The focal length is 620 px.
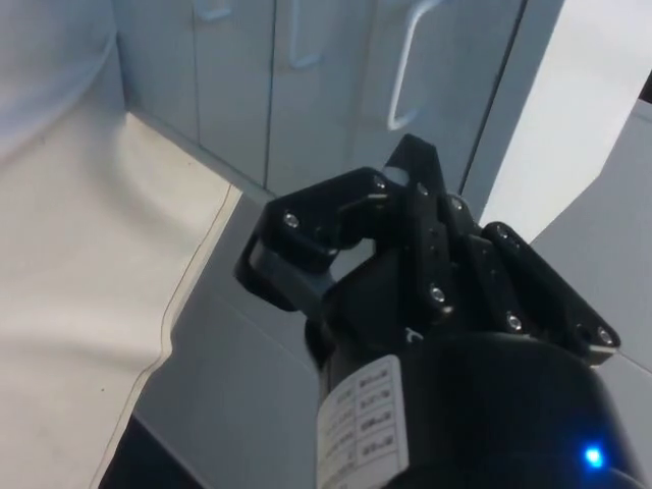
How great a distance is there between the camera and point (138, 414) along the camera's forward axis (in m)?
1.65

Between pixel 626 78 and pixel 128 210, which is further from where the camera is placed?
pixel 128 210

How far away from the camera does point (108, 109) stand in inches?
20.84

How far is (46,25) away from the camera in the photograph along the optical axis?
0.46m

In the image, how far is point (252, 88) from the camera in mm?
424

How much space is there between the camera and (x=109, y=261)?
0.64 metres

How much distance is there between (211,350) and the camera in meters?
1.52

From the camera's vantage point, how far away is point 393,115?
34.3 cm

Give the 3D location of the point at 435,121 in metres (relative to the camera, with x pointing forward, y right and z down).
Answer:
(0.329, 0.057, -0.071)

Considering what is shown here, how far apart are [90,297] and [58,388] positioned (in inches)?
4.80

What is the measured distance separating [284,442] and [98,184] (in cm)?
99.8

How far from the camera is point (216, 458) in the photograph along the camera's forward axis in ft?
5.02

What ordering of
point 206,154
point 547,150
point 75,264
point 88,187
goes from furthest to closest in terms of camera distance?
point 75,264 > point 88,187 > point 206,154 > point 547,150

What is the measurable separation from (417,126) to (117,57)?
29.3 cm

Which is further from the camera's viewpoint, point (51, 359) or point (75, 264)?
point (51, 359)

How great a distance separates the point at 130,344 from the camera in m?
0.74

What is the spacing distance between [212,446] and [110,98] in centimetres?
118.2

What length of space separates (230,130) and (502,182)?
0.722 ft

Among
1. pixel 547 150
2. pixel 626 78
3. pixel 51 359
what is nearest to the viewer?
pixel 547 150

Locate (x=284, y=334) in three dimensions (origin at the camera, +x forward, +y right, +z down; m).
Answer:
(1.416, -0.100, 0.181)

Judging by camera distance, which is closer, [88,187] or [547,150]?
[547,150]

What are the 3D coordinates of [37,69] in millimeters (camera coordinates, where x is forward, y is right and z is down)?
(468, -218, -139)

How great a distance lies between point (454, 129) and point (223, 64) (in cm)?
18.8
